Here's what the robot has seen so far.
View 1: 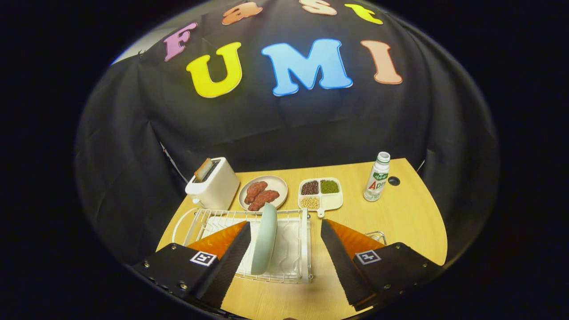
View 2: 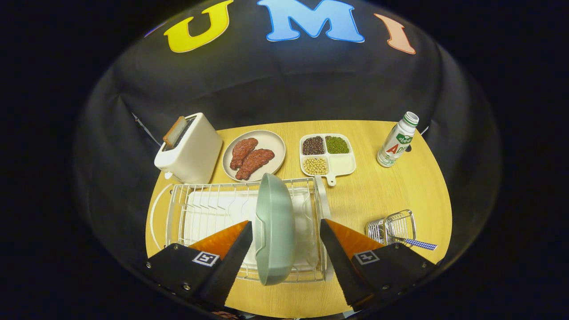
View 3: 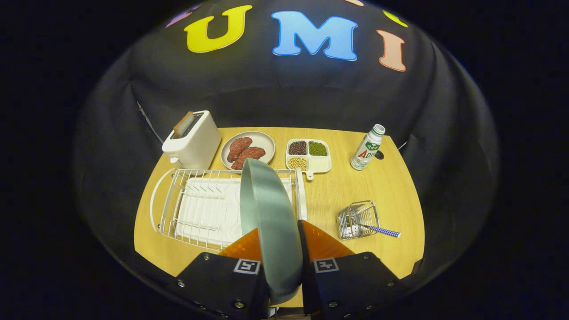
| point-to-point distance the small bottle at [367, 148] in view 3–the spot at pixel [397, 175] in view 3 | 0.236 metres |
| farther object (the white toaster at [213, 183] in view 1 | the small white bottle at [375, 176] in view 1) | the white toaster |
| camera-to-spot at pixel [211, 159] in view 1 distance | 0.551 metres |
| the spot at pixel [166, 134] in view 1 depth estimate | 0.641 metres |
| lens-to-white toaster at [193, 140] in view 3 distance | 0.355 metres |
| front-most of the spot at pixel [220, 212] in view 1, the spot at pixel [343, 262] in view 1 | the spot at pixel [343, 262] in view 1 |
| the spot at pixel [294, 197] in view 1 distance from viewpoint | 0.512 metres |
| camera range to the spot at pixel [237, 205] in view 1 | 0.523 metres |
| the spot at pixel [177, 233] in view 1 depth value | 0.415 metres |
